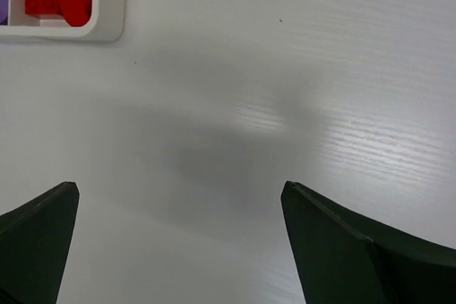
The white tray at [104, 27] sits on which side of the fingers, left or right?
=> left
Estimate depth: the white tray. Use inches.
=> about 10.0 inches
